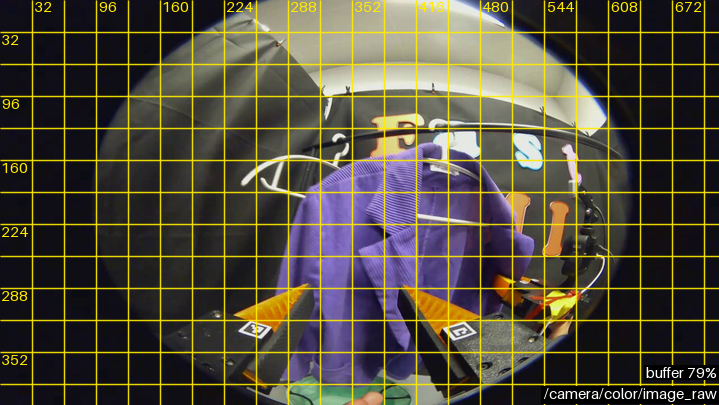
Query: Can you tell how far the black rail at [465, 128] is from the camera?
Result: 237 mm
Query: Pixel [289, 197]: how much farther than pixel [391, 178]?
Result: 578 mm
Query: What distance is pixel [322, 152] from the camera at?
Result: 894 mm
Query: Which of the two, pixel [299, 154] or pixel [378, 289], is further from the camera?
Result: pixel [299, 154]
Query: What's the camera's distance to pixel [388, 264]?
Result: 198 mm
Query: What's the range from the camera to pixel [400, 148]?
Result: 751 mm
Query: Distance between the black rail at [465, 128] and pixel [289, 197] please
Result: 761 mm
